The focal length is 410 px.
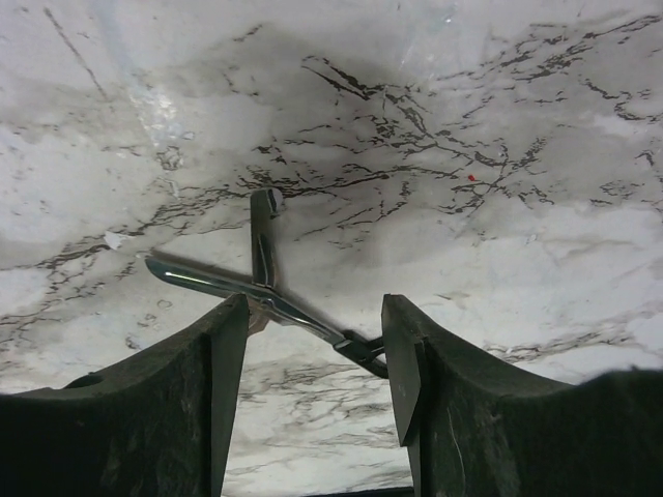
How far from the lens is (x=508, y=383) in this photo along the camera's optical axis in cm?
6.7

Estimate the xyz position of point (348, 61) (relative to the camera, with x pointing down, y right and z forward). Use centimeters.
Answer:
(-5.0, 0.4, 10.8)

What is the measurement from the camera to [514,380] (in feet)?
0.23

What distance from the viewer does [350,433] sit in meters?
0.27

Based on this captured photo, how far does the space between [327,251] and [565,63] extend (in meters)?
0.10

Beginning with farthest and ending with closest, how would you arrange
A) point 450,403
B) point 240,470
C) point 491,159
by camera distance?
point 240,470 > point 491,159 > point 450,403

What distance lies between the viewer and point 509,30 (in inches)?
4.12

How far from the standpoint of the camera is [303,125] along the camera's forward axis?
0.12 metres

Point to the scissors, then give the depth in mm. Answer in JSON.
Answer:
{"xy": [264, 281], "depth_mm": 162}

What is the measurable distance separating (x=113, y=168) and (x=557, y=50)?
13.3 centimetres

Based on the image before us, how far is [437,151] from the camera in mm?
128

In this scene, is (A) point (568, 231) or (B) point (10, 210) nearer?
(B) point (10, 210)

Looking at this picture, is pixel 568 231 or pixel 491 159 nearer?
pixel 491 159

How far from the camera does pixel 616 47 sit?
10.9 cm

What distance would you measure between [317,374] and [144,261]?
0.11m

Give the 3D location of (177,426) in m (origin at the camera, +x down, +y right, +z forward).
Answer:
(0.034, -0.030, 0.079)

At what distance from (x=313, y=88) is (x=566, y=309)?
155mm

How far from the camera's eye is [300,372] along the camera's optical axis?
214 mm
